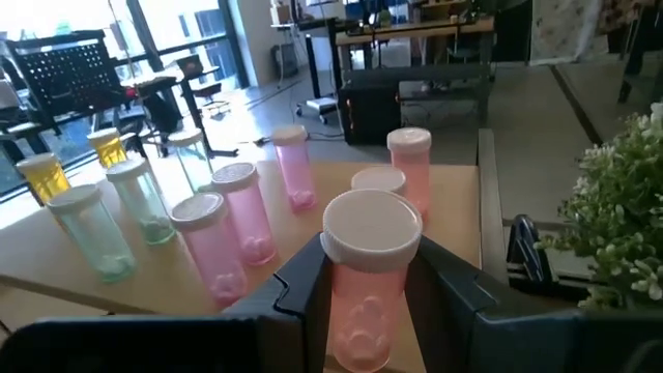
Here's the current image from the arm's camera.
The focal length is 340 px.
The 3D distance between the surface at (565, 153) and the surface at (471, 174) comes to 2.54 m.
Measured from the camera, the surface at (537, 151) is 2.39 m away.
The range from the camera to the surface at (471, 174) is 0.28 m.
Looking at the surface at (565, 153) and the surface at (573, 216), the one further back is the surface at (565, 153).
In this photo, of the surface at (620, 54) and the surface at (457, 139), the one closer to the camera is the surface at (457, 139).
Looking through the camera, the surface at (76, 25) is about 2.92 m away.
The direct distance between the surface at (457, 139) and the surface at (76, 25) works out to 3.43 m.
